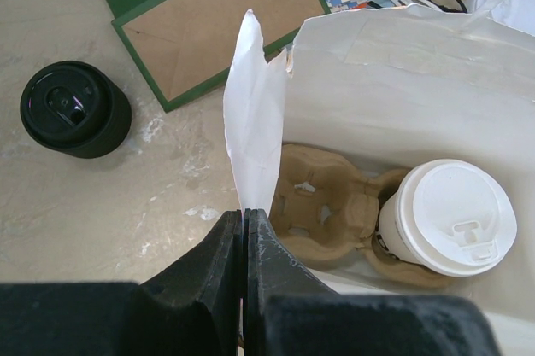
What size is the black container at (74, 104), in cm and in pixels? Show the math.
True span ≈ 8.6 cm
Edges: (63, 152), (90, 65)
Apparent span = √((90 - 63)² + (152 - 65)²) = 91 px
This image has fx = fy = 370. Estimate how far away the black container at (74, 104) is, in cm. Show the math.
Depth = focal length × true span / apparent span = 370 × 8.6 / 91 = 35.0 cm
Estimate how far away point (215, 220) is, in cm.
38.8
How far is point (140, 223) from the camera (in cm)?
38.3
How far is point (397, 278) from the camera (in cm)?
31.7
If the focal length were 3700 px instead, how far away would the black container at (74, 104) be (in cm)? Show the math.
Depth = focal length × true span / apparent span = 3700 × 8.6 / 91 = 349.7 cm
